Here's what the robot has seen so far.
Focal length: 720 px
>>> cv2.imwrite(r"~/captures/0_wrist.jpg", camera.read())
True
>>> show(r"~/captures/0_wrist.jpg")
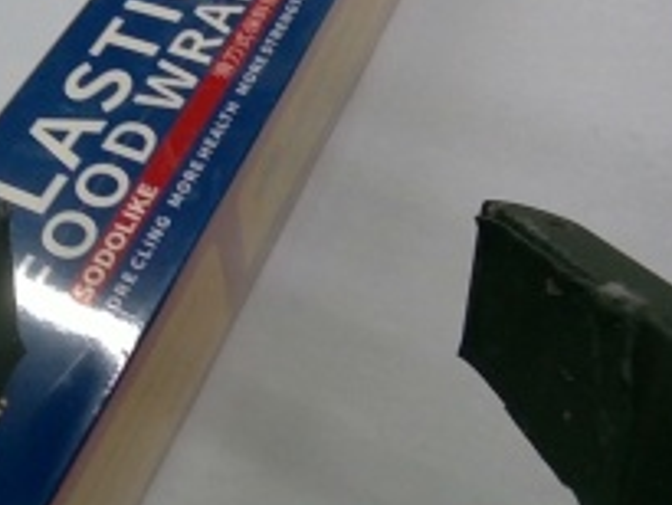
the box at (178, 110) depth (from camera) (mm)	135
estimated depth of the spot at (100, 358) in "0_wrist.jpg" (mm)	110
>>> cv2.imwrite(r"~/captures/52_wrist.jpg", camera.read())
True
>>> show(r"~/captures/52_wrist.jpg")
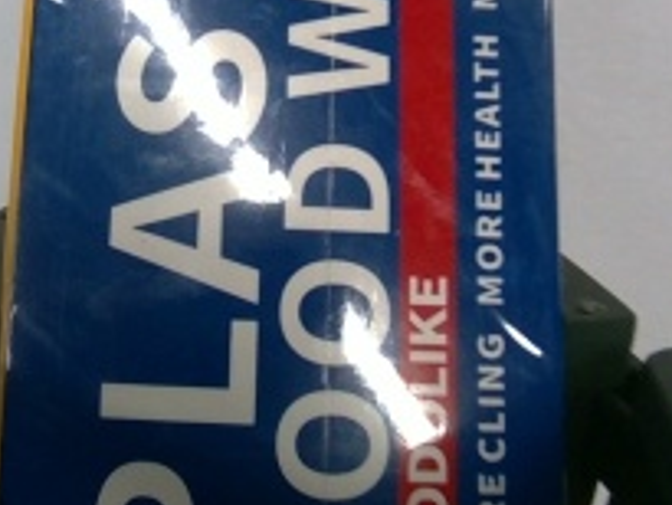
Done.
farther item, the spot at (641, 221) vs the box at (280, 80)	spot at (641, 221)
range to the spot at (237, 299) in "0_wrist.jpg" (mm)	167
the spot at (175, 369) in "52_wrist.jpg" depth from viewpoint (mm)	70
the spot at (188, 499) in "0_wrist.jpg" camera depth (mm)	152
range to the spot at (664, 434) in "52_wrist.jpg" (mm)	72
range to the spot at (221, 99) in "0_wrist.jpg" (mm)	136
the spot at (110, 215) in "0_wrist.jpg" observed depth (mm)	122
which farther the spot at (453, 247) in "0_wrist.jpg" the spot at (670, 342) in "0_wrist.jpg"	spot at (453, 247) in "0_wrist.jpg"
